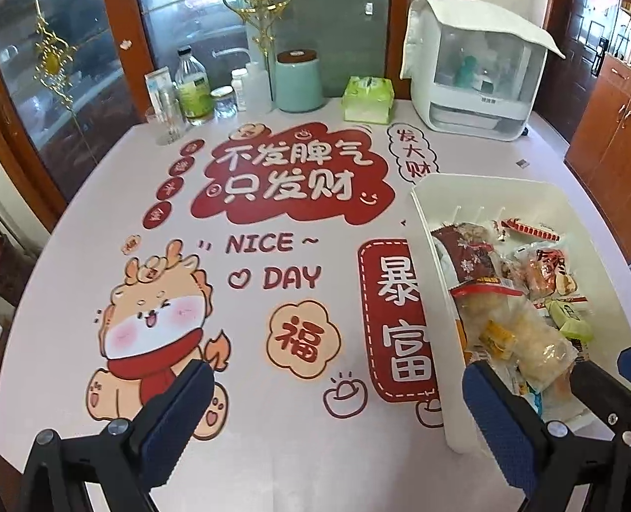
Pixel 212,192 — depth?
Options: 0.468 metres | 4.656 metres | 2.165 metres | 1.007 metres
0.468 metres
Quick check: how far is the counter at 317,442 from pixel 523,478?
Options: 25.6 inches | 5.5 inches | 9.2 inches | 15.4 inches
9.2 inches
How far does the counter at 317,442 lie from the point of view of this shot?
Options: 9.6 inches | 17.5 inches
9.6 inches
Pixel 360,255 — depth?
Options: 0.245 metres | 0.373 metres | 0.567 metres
0.373 metres
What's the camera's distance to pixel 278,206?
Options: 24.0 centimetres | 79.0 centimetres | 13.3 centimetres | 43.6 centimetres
43.6 centimetres
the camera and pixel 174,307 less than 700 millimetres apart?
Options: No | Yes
Yes
